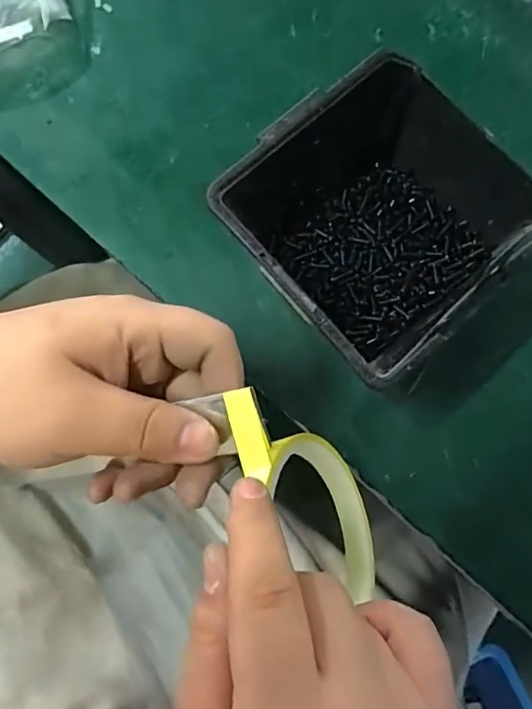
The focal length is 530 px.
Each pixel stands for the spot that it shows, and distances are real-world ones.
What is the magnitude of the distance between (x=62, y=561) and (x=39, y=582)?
0.02m

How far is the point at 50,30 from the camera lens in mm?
318

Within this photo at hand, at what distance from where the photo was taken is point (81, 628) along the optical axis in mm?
227

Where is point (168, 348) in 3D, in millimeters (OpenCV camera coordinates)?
(-37, -2, 203)

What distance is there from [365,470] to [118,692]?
14.8 centimetres

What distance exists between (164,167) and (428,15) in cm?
18.5

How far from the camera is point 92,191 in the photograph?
30.1 cm

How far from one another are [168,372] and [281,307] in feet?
0.31

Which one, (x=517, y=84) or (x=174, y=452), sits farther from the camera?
(x=517, y=84)

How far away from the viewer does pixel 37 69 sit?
12.62 inches

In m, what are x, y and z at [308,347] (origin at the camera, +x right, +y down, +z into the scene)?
(0.023, -0.003, 0.284)

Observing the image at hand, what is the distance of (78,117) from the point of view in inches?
12.27

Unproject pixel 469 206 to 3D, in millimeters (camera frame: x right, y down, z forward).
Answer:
(108, -78, 279)

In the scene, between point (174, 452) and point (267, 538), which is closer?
point (267, 538)

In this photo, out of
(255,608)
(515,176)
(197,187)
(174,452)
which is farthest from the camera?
(197,187)

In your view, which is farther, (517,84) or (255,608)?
(517,84)

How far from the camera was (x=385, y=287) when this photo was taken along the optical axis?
0.28m

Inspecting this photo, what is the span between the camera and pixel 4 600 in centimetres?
21.4

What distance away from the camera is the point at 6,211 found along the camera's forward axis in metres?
0.47

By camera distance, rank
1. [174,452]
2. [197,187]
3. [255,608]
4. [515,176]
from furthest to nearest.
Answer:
[197,187] → [515,176] → [174,452] → [255,608]

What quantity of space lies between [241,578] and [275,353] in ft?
0.48

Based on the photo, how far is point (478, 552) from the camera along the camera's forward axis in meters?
0.27

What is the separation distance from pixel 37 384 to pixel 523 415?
0.24 meters
